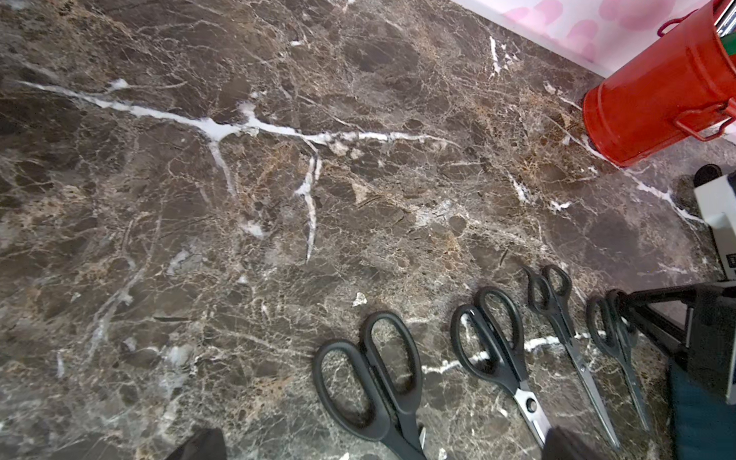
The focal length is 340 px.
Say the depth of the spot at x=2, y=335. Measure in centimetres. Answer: 17.1 cm.
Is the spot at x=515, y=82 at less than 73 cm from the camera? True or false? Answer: True.
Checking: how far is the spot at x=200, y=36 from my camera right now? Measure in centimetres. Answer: 24.9 cm.
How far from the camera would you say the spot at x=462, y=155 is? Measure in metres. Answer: 0.296 m.
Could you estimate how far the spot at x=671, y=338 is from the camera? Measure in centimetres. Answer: 25.3 cm.
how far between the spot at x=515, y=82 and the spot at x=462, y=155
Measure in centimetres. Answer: 11.2 cm.
